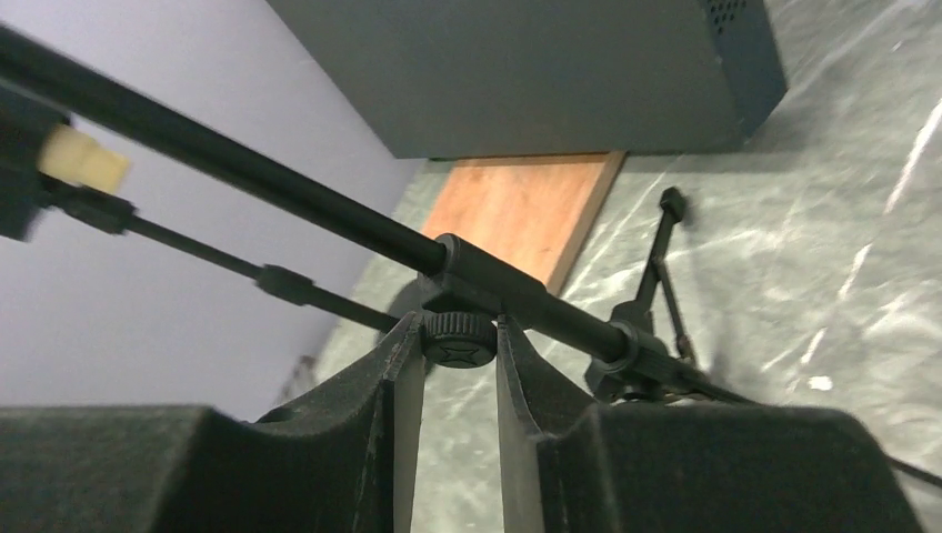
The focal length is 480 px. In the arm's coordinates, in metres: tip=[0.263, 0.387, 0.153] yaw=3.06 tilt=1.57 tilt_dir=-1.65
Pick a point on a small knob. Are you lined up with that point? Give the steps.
Small knob: at (459, 333)
Where the gripper would land if lowered vertically: (461, 324)
Error right in the image ≈ 0.010 m
Error up in the image ≈ -0.011 m
Image right, in the arm's axes = (cos(yaw), sin(yaw)) = (cos(3.06), sin(3.06)) = (-0.997, 0.082)
Image up, in the arm's axes = (-sin(yaw), cos(yaw)) = (-0.082, -0.997)
Move = error right × image right + error up × image up = 0.010 × (-0.997, 0.082) + (-0.011) × (-0.082, -0.997) = (-0.009, 0.012) m
Target = tip + move = (0.263, 0.387) + (-0.009, 0.012) = (0.254, 0.399) m
Length of the move = √((-0.009)² + 0.012²) = 0.015 m
Lined up (within 0.02 m)? 0.015 < 0.02, so yes
